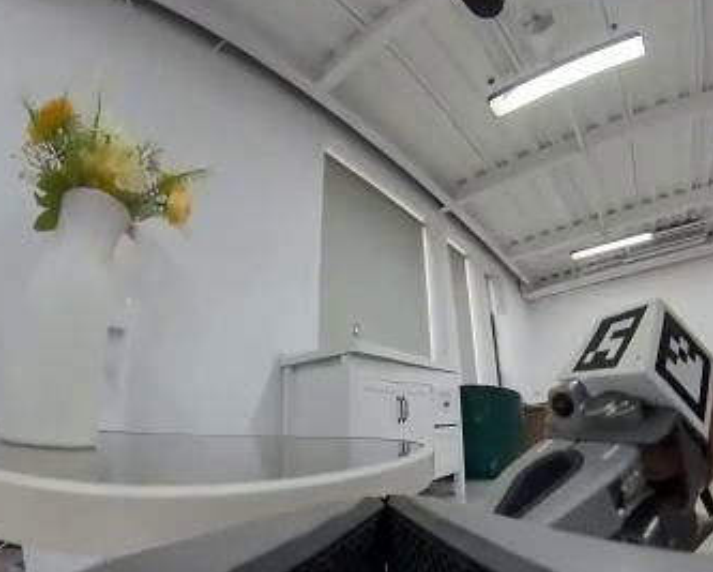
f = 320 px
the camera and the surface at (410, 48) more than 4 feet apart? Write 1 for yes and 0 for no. 1
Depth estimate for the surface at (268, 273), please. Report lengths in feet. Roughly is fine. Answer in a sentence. The depth of the surface at (268, 273) is 6 feet.
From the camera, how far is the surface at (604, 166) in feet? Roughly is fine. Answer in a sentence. In camera coordinates, the surface at (604, 166) has a depth of 10 feet.
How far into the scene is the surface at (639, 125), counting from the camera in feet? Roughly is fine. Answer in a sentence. Measured from the camera, the surface at (639, 125) is 8 feet away.
